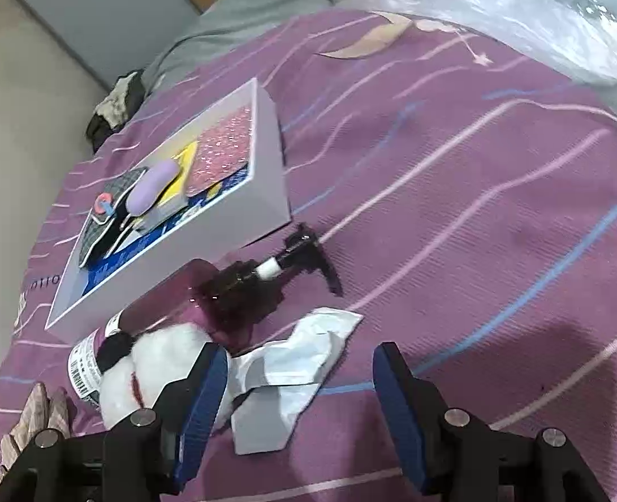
closer: the surface at (x=389, y=459) or the surface at (x=86, y=59) = surface at (x=389, y=459)
depth excess of the surface at (x=247, y=21) over the surface at (x=241, y=410) (centimetres) = 54.0
3D dist the surface at (x=86, y=59) to the surface at (x=96, y=359) (centimetres) = 122.9
more distant: the surface at (x=96, y=359) or the surface at (x=575, y=394) = surface at (x=96, y=359)
line length the surface at (x=241, y=410) to the surface at (x=389, y=459) (centimetres) = 5.9
the surface at (x=69, y=386) depth from viewpoint (centimetres) = 17.6
range the surface at (x=69, y=386) to the surface at (x=247, y=21) (centimetres) = 78.7
